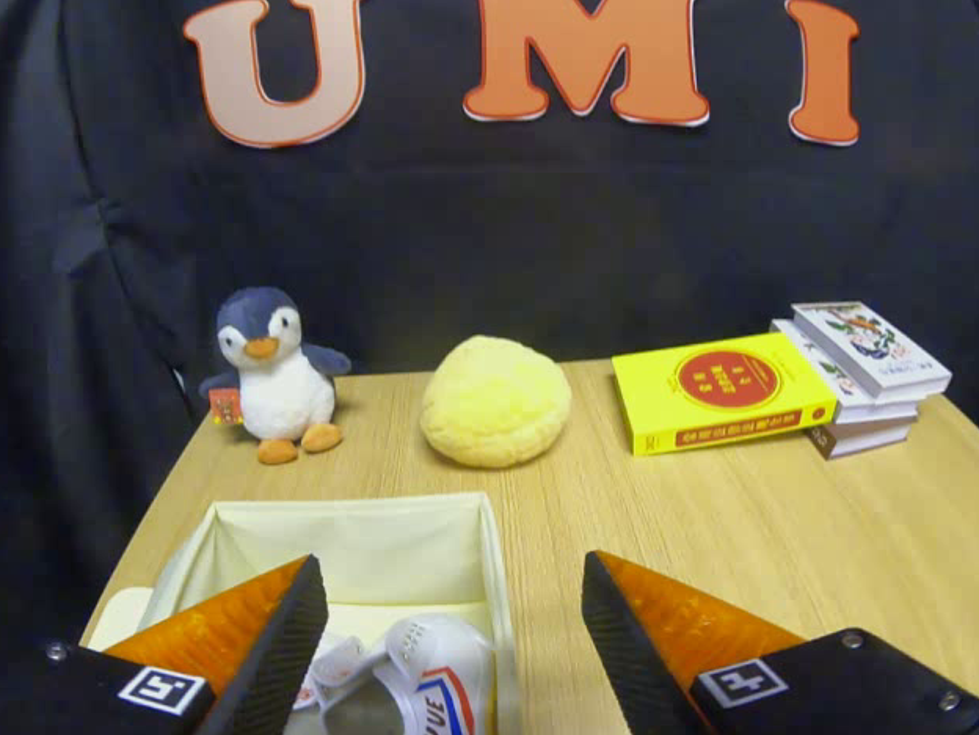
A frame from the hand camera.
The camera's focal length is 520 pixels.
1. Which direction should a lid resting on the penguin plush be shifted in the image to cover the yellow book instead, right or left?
Right.
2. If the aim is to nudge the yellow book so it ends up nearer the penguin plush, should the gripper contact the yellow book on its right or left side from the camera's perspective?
Right.
